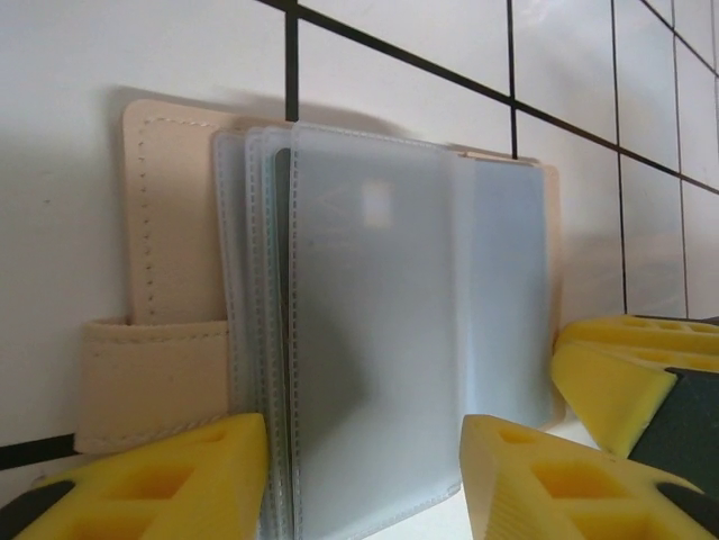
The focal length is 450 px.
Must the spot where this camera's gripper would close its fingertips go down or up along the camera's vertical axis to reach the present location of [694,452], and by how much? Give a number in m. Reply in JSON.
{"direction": "down", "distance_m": 0.018}

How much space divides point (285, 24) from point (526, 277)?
0.11m

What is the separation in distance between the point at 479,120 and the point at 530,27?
62 millimetres

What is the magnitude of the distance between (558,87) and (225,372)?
189 millimetres

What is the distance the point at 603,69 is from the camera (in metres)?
0.23

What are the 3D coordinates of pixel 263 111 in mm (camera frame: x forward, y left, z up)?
(107, 23, 39)

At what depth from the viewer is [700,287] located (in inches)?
12.34

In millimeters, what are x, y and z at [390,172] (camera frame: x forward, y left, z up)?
(118, -9, 26)

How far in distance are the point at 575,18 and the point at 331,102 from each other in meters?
0.16

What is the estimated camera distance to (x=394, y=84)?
0.441 feet

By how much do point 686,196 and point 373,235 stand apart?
296 millimetres

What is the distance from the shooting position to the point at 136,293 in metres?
0.09

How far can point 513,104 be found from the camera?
17.4 cm

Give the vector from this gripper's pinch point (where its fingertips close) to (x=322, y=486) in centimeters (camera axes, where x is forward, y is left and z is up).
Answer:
(0.9, 0.9, -1.5)

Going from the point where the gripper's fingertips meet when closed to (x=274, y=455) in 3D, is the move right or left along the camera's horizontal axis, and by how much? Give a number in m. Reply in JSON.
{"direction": "left", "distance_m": 0.019}

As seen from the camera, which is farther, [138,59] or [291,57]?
[291,57]

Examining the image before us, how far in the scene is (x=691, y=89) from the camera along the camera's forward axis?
1.047 ft

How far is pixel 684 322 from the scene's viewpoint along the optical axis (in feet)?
0.58

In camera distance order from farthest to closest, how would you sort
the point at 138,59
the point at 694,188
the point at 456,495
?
1. the point at 694,188
2. the point at 456,495
3. the point at 138,59

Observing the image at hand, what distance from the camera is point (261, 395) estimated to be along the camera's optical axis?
9.4 cm

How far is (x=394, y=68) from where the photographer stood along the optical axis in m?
0.14

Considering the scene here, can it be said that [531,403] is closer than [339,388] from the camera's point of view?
No

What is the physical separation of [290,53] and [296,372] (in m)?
0.08

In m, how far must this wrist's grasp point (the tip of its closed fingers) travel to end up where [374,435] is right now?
0.02

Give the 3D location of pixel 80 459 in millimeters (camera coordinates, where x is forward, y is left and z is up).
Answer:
(81, 51, -34)

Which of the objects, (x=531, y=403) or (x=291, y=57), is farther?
(x=531, y=403)

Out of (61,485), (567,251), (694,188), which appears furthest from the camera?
(694,188)
